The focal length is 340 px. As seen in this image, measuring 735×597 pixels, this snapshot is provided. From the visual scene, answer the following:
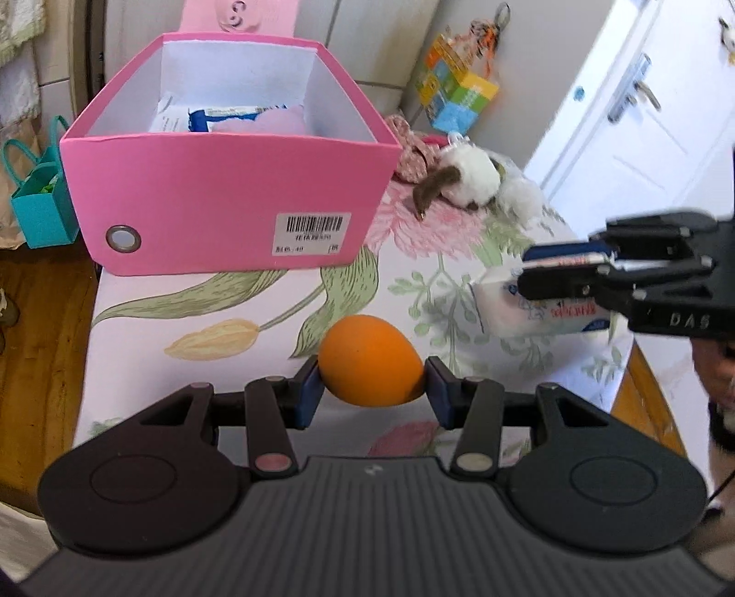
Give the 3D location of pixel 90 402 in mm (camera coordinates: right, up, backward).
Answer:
(-167, -71, -142)

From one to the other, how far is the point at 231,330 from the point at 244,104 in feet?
1.055

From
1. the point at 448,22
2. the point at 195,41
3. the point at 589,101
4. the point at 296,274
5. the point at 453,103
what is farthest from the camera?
the point at 448,22

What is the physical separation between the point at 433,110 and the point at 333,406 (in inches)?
34.11

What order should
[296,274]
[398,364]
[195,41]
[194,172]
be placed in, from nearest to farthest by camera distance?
[398,364] → [194,172] → [296,274] → [195,41]

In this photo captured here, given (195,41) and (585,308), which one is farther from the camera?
(195,41)

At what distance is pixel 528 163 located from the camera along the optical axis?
2.360 ft

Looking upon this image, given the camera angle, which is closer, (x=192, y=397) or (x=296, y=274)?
(x=192, y=397)

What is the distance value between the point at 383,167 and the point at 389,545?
0.192 meters

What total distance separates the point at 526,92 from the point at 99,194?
85.9cm

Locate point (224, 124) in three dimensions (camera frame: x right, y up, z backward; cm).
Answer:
(-15.3, 16.6, -30.6)

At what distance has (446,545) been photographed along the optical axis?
0.130 ft

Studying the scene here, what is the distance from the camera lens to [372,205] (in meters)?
0.221

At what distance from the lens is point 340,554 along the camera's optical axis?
3.8 centimetres

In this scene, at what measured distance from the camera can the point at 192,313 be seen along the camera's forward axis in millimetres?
202

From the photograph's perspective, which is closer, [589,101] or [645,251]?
[645,251]

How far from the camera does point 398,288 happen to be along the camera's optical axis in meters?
0.273

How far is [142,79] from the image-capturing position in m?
0.233

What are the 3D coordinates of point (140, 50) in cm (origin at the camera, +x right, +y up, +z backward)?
(-65.7, 66.2, -63.0)

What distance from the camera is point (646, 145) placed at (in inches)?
28.31

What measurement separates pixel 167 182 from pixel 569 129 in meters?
0.819

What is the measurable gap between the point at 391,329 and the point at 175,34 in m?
0.411

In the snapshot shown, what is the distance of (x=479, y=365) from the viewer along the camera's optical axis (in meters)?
0.246
